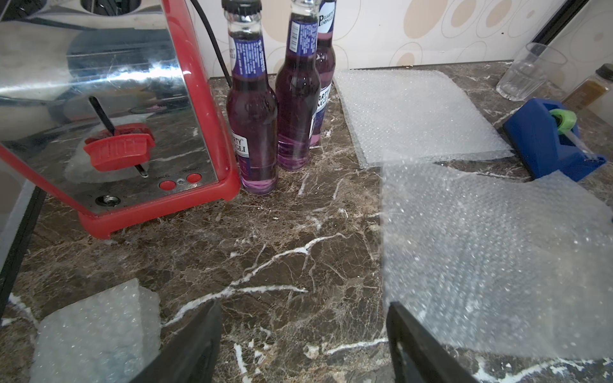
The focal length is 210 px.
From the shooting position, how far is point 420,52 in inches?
22.77

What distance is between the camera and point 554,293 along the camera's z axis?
0.938 feet

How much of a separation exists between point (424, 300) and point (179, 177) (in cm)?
32.1

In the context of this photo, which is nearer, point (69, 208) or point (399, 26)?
point (69, 208)

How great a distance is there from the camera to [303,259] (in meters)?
0.276

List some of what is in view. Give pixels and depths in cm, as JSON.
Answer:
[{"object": "toaster", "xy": [132, 99], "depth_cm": 16.9}]

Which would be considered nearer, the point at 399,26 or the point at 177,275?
the point at 177,275

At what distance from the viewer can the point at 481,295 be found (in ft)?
0.900

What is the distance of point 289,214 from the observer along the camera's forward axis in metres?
0.306

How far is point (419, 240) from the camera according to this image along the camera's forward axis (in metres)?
0.305

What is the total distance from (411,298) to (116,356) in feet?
0.969

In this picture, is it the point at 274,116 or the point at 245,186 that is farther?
the point at 245,186

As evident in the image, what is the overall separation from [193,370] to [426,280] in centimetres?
28.8

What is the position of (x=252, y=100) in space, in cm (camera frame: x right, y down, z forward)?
(-4.8, -7.9, 20.0)

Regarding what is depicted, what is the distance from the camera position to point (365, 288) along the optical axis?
0.265 m

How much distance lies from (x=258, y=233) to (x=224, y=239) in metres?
0.044

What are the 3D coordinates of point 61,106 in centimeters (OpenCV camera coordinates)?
(-17.4, -5.7, 15.4)

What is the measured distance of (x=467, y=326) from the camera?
0.254 m
